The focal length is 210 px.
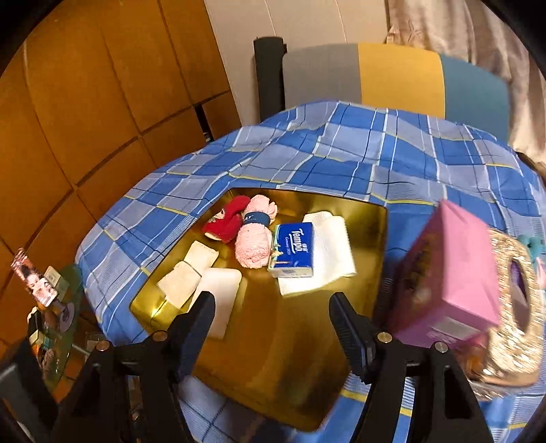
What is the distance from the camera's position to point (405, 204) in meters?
0.306

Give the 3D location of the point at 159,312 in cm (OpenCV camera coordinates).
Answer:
(-16.6, 11.1, 26.6)

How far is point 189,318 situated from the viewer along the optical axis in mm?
85

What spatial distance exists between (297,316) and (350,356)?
0.158 meters

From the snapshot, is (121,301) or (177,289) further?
(121,301)

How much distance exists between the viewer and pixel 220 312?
0.243 m

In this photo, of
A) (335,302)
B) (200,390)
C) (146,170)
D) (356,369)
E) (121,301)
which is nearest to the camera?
(356,369)

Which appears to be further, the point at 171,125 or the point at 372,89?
the point at 171,125

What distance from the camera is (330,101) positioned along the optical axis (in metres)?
0.604

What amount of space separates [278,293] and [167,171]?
66.8cm

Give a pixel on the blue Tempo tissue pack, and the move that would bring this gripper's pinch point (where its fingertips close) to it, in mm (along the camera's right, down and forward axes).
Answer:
[293,248], offset (26, -24, 123)

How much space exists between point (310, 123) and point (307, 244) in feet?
1.807

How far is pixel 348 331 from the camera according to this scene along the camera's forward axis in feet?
0.268

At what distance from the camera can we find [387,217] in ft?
0.762

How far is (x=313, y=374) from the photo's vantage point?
0.585 ft

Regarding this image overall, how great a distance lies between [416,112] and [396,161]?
0.447 metres

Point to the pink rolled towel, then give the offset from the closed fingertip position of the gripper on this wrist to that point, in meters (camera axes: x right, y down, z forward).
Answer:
[254, 243], offset (-0.023, -0.029, 0.141)

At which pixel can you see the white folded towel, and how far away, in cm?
(330, 251), 25.7 cm

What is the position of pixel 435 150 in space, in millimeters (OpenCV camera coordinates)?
(499, -268, 448)

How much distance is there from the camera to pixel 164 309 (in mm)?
270
